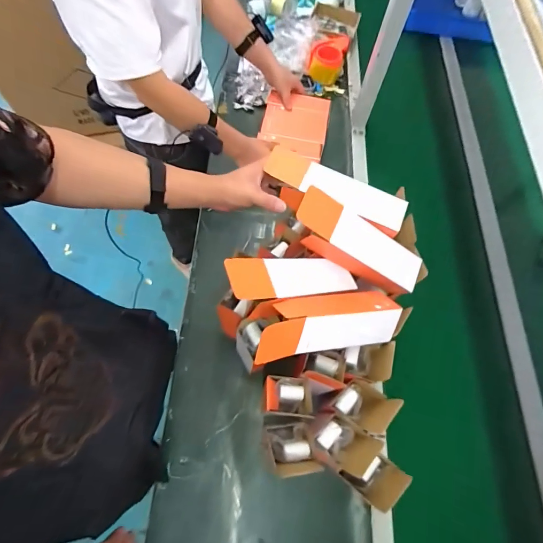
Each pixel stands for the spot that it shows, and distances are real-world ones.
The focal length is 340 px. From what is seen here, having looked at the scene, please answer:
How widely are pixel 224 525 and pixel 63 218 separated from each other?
1.195 m

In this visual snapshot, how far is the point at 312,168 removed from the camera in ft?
1.888

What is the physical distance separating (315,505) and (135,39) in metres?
0.907

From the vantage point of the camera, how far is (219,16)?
903 millimetres

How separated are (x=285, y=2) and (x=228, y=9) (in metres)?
0.487

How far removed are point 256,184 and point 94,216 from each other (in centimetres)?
104.2

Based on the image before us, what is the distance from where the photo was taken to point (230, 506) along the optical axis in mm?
619

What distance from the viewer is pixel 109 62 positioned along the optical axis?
600mm

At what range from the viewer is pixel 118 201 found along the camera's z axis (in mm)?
490

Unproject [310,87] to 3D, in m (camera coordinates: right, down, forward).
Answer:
(0.126, -0.599, 1.118)

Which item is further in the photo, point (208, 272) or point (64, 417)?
point (208, 272)

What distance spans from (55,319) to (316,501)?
0.599m

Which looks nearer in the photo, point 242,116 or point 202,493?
point 202,493

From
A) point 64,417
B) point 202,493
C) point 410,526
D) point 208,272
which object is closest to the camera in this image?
point 64,417

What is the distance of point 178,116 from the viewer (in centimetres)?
67.9

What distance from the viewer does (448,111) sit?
1.082 meters

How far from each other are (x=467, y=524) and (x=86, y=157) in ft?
3.781

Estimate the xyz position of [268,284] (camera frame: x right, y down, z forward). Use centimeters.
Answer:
(-0.5, 1.7, 47.2)

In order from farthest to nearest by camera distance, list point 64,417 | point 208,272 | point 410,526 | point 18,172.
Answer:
point 410,526
point 208,272
point 18,172
point 64,417

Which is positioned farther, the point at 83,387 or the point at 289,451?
the point at 289,451

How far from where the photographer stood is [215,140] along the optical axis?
0.729 meters

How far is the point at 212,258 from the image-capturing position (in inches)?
32.54

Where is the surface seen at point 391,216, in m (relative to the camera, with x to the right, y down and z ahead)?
(0.195, -0.089, 0.557)
